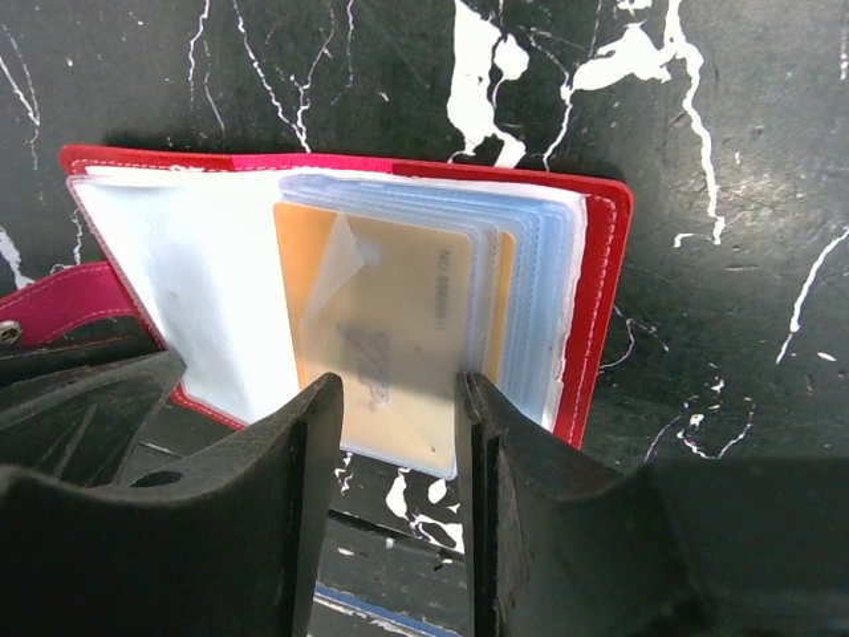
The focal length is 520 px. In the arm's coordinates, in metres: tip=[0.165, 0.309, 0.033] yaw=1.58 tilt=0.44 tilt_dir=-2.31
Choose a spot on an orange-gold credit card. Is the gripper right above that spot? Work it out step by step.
Orange-gold credit card: pixel (398, 312)
Going straight down, the gripper lands at: (406, 365)
Error right in the image ~ -0.002 m
Error up in the image ~ 0.019 m
Image right, in the arm's axes = (cos(yaw), sin(yaw)) = (cos(1.58), sin(1.58)) = (-0.009, 1.000)
Image up, in the arm's axes = (-sin(yaw), cos(yaw)) = (-1.000, -0.009)
Move = error right * image right + error up * image up = -0.002 * (-0.009, 1.000) + 0.019 * (-1.000, -0.009) = (-0.019, -0.002) m
Target = tip + move = (0.165, 0.309) + (-0.019, -0.002) = (0.146, 0.307) m
Length of the move = sqrt((-0.019)**2 + (-0.002)**2) = 0.019 m
Lined up (within 0.02 m)? 0.019 < 0.02, so yes
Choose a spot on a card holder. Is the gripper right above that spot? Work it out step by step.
Card holder: pixel (604, 319)
Going straight down, the gripper lands at: (406, 365)
Error right in the image ~ 0.052 m
Error up in the image ~ 0.022 m
Image right, in the arm's axes = (cos(yaw), sin(yaw)) = (cos(1.58), sin(1.58)) = (-0.009, 1.000)
Image up, in the arm's axes = (-sin(yaw), cos(yaw)) = (-1.000, -0.009)
Move = error right * image right + error up * image up = 0.052 * (-0.009, 1.000) + 0.022 * (-1.000, -0.009) = (-0.022, 0.052) m
Target = tip + move = (0.165, 0.309) + (-0.022, 0.052) = (0.143, 0.361) m
Length of the move = sqrt((-0.022)**2 + 0.052**2) = 0.056 m
Lined up (within 0.02 m)? 0.056 >= 0.02, so no
